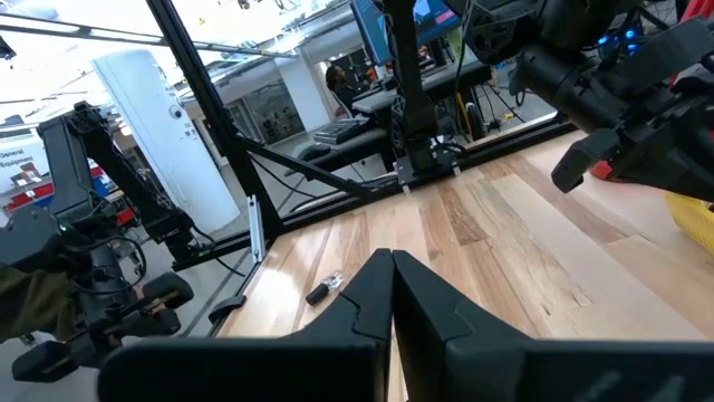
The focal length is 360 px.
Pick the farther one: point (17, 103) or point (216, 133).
Point (17, 103).
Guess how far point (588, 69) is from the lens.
12.6 inches.
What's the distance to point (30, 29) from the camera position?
123.5 inches.
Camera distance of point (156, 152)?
140.0 inches.
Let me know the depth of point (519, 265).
15.6 inches.
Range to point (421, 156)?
28.9 inches.
